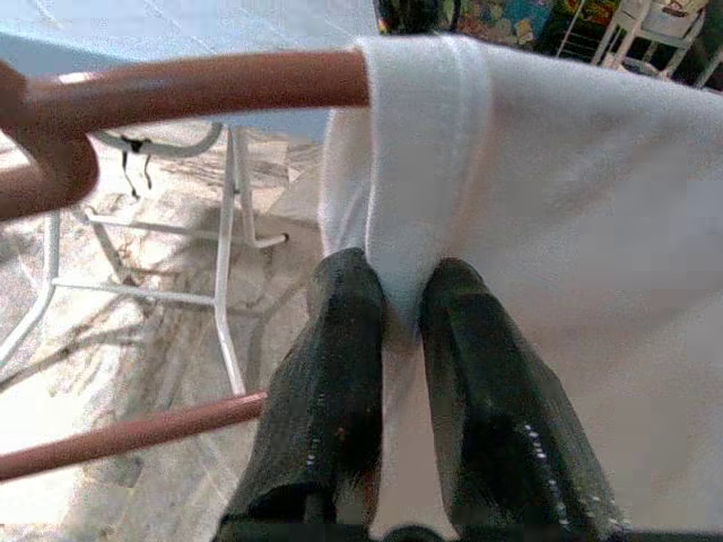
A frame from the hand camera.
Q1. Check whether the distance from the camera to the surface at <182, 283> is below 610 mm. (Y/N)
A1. N.

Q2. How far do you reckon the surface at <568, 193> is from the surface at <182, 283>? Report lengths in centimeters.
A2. 118.8 cm.

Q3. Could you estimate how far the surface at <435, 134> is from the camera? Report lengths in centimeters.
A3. 7.4 cm.

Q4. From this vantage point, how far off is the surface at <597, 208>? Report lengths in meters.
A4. 0.097 m.

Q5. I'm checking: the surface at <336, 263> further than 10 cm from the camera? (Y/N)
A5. N.

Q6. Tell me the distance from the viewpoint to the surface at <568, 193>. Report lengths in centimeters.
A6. 9.3 cm.

